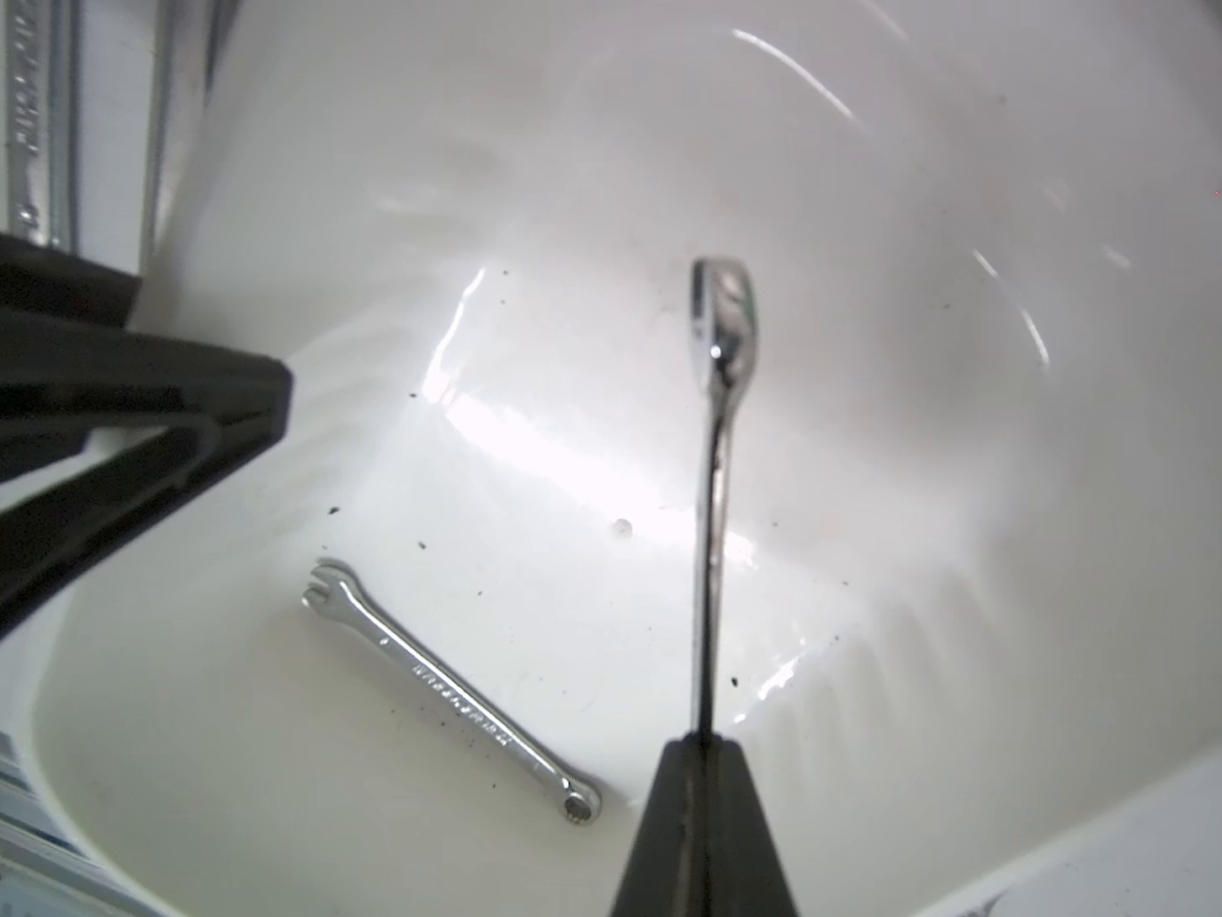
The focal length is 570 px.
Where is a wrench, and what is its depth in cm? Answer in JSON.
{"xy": [340, 600], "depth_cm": 17.6}
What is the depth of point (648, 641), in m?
0.172
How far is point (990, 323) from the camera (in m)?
0.128
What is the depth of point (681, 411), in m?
0.143
